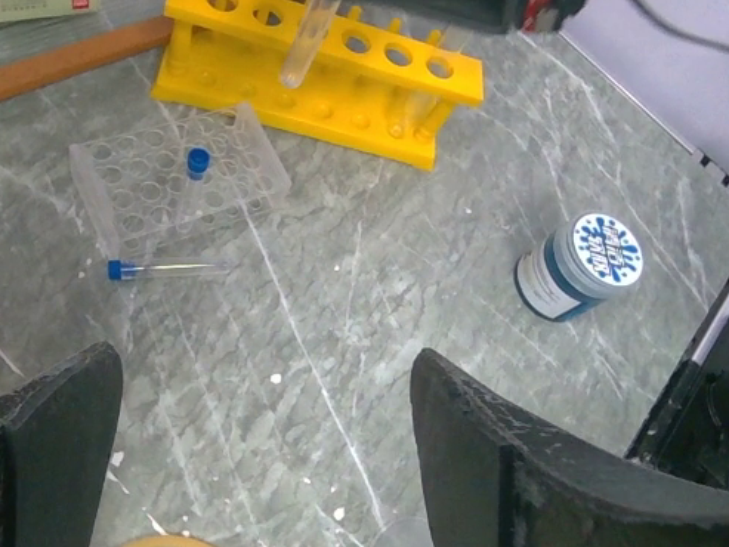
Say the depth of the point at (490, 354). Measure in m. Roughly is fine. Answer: 0.49 m.
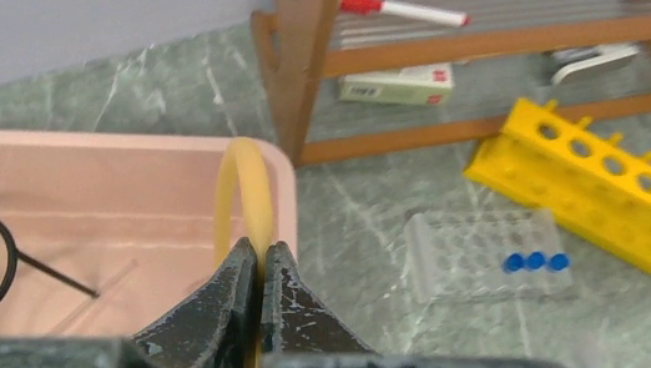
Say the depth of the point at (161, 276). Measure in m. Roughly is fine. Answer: 0.46 m.
